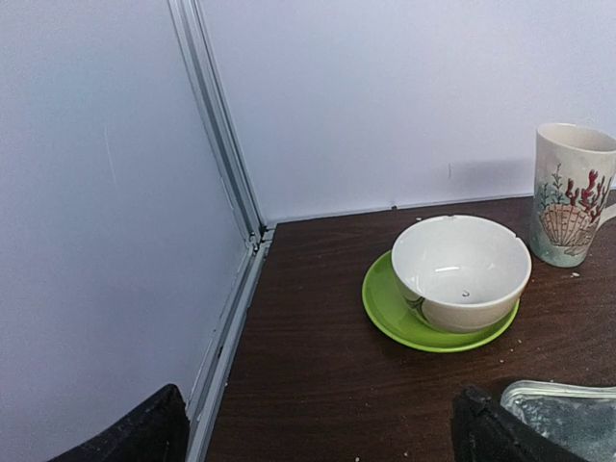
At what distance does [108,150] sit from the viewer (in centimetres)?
22.7

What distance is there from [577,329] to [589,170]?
0.472 ft

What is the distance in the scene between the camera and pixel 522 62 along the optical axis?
33.7cm

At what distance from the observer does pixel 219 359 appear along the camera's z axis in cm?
29.8

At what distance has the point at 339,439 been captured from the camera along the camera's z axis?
0.20 metres

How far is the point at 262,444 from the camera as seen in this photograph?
21.0cm

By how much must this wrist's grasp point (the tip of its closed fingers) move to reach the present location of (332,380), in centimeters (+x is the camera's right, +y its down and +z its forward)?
(1.3, 6.2, 15.6)

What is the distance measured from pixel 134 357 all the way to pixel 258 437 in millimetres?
120

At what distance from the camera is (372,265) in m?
0.36

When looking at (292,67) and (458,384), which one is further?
(292,67)

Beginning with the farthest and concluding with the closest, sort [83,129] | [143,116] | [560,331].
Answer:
[143,116] → [560,331] → [83,129]

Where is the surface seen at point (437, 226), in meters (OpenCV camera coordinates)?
(0.113, -0.013, 0.287)

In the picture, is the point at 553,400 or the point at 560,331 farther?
the point at 560,331

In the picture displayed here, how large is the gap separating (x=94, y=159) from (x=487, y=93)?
1.517 ft

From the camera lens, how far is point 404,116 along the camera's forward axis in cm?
40.9

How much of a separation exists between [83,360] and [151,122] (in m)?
0.23

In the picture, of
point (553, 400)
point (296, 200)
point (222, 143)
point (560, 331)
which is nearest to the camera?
point (553, 400)

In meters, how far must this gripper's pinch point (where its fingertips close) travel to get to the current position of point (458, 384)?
0.18

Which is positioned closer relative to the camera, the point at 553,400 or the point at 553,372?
the point at 553,400

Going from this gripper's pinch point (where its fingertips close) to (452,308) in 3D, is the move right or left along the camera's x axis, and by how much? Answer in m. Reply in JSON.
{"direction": "right", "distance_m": 0.093}

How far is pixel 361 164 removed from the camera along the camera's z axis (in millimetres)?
454

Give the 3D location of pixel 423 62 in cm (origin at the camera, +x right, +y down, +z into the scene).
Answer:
(14.1, -23.2, 36.3)

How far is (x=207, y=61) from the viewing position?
37.1 centimetres

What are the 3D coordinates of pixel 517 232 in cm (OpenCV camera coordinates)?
(25.6, -1.0, 35.8)

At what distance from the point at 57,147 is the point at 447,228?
13.01 inches

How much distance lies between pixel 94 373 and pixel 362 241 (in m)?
0.33

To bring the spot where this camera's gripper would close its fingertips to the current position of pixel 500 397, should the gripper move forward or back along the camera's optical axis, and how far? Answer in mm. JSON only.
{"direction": "forward", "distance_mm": 96}
